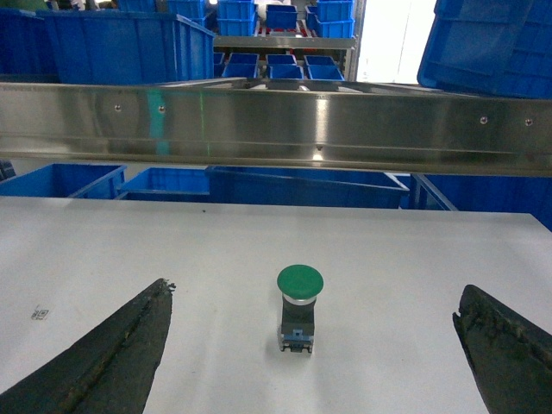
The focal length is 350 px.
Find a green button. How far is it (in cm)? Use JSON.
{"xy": [299, 281], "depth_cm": 29.2}
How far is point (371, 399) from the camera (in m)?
0.276
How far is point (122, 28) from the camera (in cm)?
86.1
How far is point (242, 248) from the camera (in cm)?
44.3
